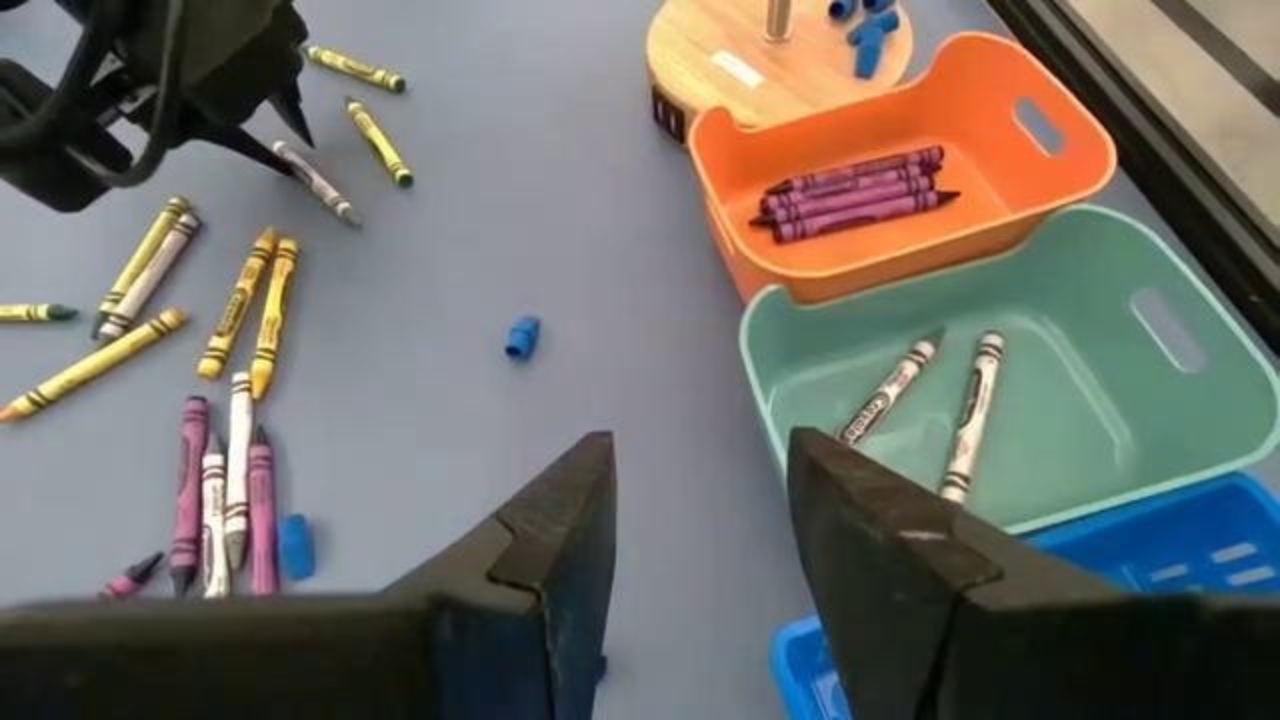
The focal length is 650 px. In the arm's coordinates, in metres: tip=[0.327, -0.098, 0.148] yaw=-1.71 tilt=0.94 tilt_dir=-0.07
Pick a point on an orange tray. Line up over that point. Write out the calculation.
Orange tray: pixel (1041, 121)
Where the gripper would land: (705, 632)
Gap right in the picture ≈ 0.157 m
Gap up in the picture ≈ 0.194 m
Picture right, in the arm's axes = (cos(yaw), sin(yaw)) = (cos(-1.71), sin(-1.71)) = (-0.139, -0.990)
Picture up, in the arm's axes = (-sin(yaw), cos(yaw)) = (0.990, -0.139)
Move = gap right × picture right + gap up × picture up = 0.157 × (-0.139, -0.990) + 0.194 × (0.990, -0.139) = (0.170, -0.182) m
New position = tip + move = (0.327, -0.098) + (0.170, -0.182) = (0.497, -0.280) m
Distance to move = √(0.170² + (-0.182)²) = 0.249 m
Already lined up (within 0.02 m)? 0.249 ≥ 0.02, so no
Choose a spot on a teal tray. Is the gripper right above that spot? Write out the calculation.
Teal tray: pixel (1159, 343)
Where the gripper would land: (705, 632)
Gap right in the picture ≈ 0.169 m
Gap up in the picture ≈ 0.087 m
Picture right, in the arm's axes = (cos(yaw), sin(yaw)) = (cos(-1.71), sin(-1.71)) = (-0.139, -0.990)
Picture up, in the arm's axes = (-sin(yaw), cos(yaw)) = (0.990, -0.139)
Move = gap right × picture right + gap up × picture up = 0.169 × (-0.139, -0.990) + 0.087 × (0.990, -0.139) = (0.063, -0.179) m
New position = tip + move = (0.327, -0.098) + (0.063, -0.179) = (0.390, -0.277) m
Distance to move = √(0.063² + (-0.179)²) = 0.190 m
Lined up (within 0.02 m)? 0.190 ≥ 0.02, so no
